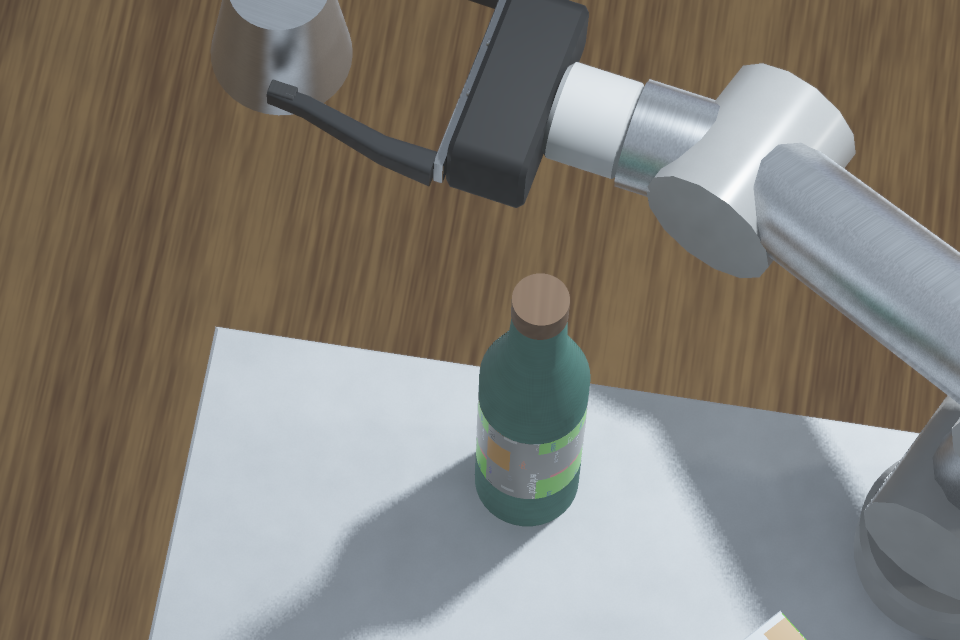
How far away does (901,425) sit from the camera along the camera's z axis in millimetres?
2972

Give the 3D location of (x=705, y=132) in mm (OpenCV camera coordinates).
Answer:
(124, -103, 1899)

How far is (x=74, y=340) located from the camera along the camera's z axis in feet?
9.817

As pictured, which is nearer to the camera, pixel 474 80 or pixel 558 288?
pixel 558 288

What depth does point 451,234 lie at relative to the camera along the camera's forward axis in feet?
9.991

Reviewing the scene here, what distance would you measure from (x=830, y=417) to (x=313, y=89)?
43.65 inches

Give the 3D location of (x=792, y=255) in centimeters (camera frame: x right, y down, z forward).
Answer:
(16.8, -3.5, 185.6)

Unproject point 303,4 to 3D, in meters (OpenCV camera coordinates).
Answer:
(-0.098, -0.175, 1.915)

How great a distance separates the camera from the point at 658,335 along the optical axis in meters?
3.005

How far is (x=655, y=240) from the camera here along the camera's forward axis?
304.6 centimetres

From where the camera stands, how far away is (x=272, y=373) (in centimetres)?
200.5

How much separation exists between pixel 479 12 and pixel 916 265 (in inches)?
54.91

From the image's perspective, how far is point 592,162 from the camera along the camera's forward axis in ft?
6.292

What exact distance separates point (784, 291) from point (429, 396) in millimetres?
1071

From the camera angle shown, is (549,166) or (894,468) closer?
(894,468)

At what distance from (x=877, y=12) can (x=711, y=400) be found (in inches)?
16.75

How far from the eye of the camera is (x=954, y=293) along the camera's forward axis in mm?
1772

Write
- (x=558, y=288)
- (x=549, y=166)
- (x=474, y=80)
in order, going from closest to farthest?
(x=558, y=288) → (x=474, y=80) → (x=549, y=166)

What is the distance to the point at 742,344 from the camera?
9.853 feet

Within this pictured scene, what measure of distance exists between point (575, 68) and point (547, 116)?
33 mm

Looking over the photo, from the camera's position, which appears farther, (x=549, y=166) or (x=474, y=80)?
(x=549, y=166)

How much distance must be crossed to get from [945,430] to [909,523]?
2.18 inches

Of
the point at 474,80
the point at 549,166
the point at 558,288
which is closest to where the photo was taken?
the point at 558,288
